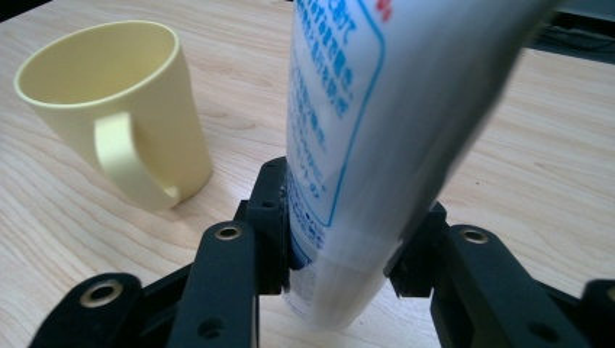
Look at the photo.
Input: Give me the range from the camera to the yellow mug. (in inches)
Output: 8 inches
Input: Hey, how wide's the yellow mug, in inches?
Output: 3 inches
